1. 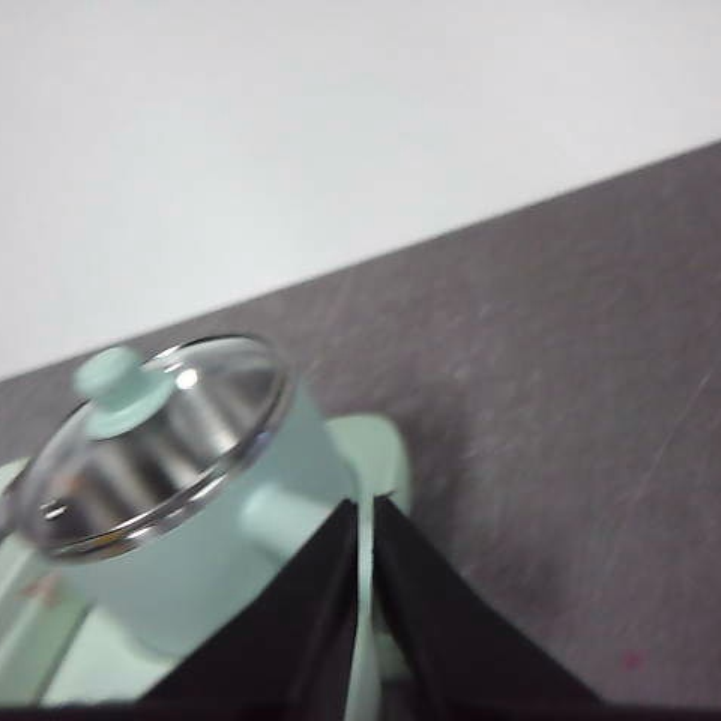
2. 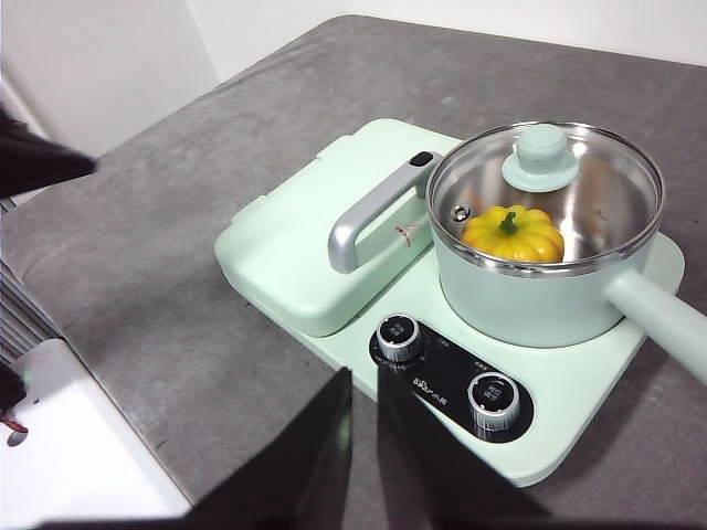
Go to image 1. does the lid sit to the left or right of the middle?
left
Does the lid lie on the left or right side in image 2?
right
